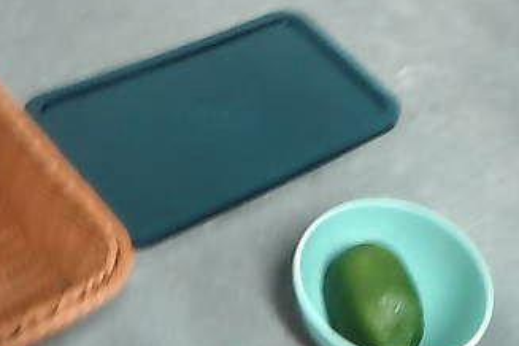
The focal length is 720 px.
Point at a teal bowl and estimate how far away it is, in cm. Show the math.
Location: (448, 270)
Opposite edges: (300, 309), (484, 263)
Size in the image = √((484 - 300)² + (309 - 263)²) = 190 px
Actual size ≈ 12.0 cm
Depth = focal length × actual size / size in the image = 720 × 12.0 / 190 = 45.5 cm
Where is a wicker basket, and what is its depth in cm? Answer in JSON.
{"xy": [24, 253], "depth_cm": 46.3}
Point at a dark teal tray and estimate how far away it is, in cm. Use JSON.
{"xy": [191, 130], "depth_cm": 55.5}
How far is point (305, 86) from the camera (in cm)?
60.2
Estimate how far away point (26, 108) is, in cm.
54.3
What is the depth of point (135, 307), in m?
0.461
